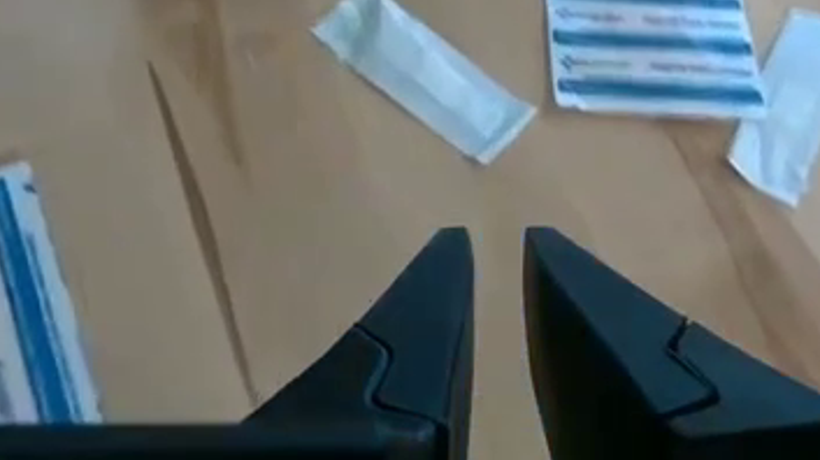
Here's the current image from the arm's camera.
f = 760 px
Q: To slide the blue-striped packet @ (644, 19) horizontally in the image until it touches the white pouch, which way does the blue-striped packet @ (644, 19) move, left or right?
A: Left.
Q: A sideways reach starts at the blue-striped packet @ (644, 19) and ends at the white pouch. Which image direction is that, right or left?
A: Left.
